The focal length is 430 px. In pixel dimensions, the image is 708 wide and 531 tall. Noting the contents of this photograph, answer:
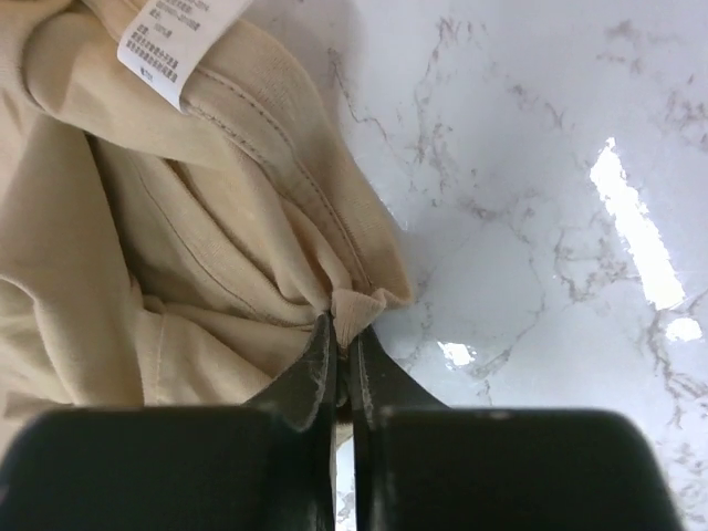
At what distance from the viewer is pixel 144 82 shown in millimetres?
113

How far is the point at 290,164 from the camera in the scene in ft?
0.410

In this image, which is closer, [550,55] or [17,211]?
[550,55]

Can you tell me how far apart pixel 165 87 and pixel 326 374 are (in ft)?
0.259

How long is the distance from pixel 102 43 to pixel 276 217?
2.63 inches

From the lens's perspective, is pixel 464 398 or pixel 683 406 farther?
pixel 464 398

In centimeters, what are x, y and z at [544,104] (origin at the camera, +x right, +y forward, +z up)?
(4.8, 10.6, 4.0)

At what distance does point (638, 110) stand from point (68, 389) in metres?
0.184

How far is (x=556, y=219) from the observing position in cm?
11.6

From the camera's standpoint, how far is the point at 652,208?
0.349 ft

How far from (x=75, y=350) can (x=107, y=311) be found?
1.6 centimetres

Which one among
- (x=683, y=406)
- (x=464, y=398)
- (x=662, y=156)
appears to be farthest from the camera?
(x=464, y=398)

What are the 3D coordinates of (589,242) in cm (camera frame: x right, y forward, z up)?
(6.3, 11.5, 0.6)

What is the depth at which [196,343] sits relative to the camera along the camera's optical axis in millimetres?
151

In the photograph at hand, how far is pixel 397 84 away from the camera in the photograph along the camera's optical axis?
11.7 centimetres

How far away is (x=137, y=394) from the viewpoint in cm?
15.1

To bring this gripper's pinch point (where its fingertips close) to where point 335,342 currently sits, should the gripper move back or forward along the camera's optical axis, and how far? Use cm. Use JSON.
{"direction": "back", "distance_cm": 3.0}

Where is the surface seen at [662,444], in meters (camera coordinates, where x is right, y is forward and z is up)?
(0.093, 0.128, -0.053)

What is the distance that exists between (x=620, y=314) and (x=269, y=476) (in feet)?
0.380

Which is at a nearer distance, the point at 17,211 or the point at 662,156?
the point at 662,156

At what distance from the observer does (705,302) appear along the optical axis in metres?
0.110

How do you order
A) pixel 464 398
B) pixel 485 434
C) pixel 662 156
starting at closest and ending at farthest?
pixel 485 434 < pixel 662 156 < pixel 464 398

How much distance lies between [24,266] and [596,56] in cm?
16.5

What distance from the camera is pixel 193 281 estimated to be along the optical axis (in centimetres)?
16.5

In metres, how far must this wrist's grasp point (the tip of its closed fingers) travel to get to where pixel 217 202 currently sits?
0.062

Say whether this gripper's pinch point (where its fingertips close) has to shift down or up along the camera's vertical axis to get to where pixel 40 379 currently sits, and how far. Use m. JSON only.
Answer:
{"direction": "down", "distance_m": 0.028}

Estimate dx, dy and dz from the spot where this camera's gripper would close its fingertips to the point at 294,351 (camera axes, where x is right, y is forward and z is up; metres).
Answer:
(-0.019, 0.007, -0.010)
